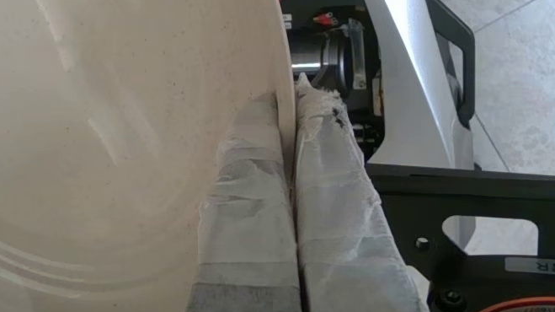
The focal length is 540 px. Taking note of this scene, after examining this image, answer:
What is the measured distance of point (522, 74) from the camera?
1051 mm

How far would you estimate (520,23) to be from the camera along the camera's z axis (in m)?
1.015

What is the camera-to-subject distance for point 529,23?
3.312 ft

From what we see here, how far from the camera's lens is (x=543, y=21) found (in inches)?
39.41

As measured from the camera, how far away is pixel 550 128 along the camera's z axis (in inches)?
42.37

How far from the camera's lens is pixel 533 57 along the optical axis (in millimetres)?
1033
